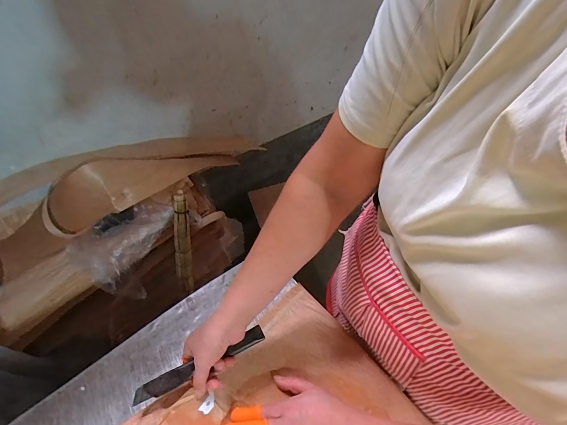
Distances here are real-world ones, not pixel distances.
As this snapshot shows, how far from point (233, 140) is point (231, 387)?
977mm

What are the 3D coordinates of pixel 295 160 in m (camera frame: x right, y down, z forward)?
(0.057, -0.252, 1.519)

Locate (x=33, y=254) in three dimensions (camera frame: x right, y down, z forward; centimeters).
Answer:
(-68.2, 11.6, 85.6)

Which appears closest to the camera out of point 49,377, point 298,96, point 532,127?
point 532,127

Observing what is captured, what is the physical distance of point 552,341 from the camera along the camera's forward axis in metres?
0.18

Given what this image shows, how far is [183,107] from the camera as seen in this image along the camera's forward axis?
1022mm

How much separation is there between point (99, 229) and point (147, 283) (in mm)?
194

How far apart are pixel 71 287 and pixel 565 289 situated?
0.94 metres

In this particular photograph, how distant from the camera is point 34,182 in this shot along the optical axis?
847mm

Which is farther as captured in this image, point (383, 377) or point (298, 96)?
point (298, 96)

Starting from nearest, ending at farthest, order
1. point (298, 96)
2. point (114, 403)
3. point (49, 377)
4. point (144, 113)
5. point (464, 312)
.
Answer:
point (464, 312), point (114, 403), point (49, 377), point (144, 113), point (298, 96)

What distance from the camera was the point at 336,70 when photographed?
137.2cm

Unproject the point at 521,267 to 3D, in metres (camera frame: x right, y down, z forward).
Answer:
(0.138, 0.032, 0.182)

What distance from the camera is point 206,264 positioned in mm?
994

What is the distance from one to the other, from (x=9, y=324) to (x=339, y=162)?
917mm

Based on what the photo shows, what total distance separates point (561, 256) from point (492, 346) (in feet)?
0.26

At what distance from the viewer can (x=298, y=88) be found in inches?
51.75

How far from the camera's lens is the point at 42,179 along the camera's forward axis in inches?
33.64

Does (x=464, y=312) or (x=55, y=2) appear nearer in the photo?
(x=464, y=312)

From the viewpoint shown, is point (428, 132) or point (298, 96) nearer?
point (428, 132)

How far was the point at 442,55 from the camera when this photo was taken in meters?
0.21

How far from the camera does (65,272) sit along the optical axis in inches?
30.86

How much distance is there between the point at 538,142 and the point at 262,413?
0.41 m
